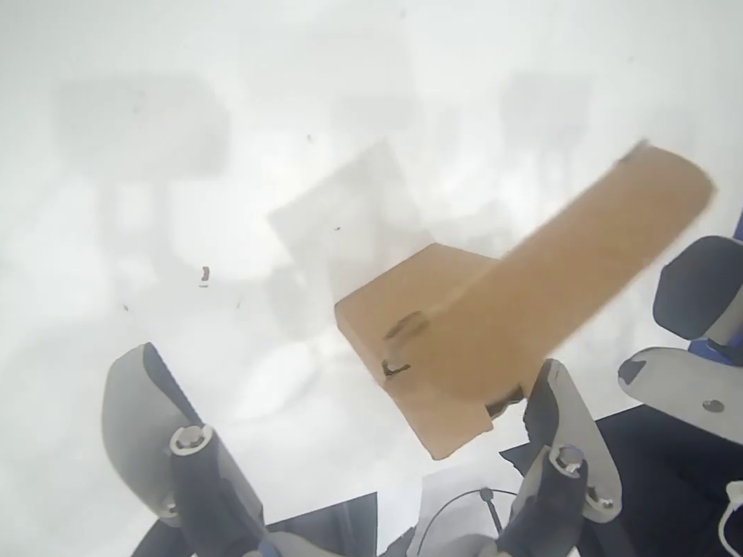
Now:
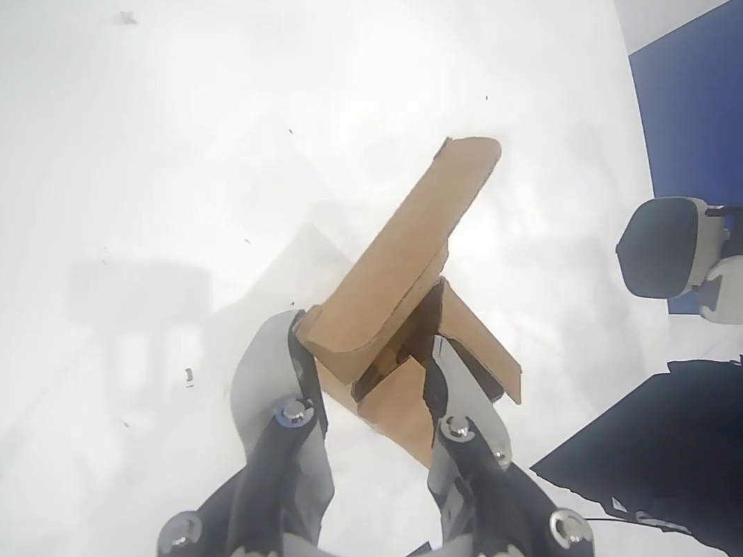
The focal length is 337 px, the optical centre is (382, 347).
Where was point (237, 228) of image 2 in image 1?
[302, 116]
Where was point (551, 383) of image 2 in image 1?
hidden
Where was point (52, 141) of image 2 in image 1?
out of view
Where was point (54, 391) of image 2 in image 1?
[52, 249]
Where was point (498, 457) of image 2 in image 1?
moved
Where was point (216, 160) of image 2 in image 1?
[302, 18]
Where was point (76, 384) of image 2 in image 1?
[78, 247]
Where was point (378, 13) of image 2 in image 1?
out of view
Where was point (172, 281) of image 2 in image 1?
[210, 158]
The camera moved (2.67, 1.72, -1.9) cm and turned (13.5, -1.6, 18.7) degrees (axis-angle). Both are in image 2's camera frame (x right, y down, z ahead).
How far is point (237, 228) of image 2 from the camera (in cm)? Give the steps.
Same point in image 1: (302, 116)
Lens distortion: small
Without the rotation = (302, 116) rotated by (-13.5, 1.6, -18.7) degrees = (270, 249)
Disparity in x = 270 − 237 = 33 px
Pixels from centre = 270 − 382 = -112 px
Depth = (focal length × move right − pixels from centre × move ahead) / disparity = (337 × 2.67 − (-112) × (-1.9)) / 33 = (899.79 − 212.8) / 33 = 686.99 / 33 = 20.8 cm
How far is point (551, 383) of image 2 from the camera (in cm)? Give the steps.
Same point in image 1: hidden, so can't triangulate
Depth by eye ≈ 33.6 cm
